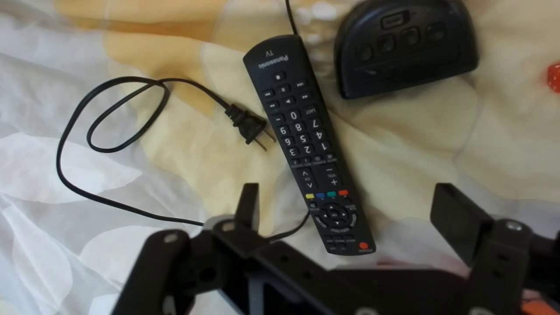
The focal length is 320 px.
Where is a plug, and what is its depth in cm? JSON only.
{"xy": [250, 123], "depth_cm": 28.4}
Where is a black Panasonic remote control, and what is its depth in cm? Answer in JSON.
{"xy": [277, 60], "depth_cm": 23.6}
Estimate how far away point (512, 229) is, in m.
0.11
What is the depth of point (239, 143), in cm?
30.0
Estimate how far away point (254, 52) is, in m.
0.24
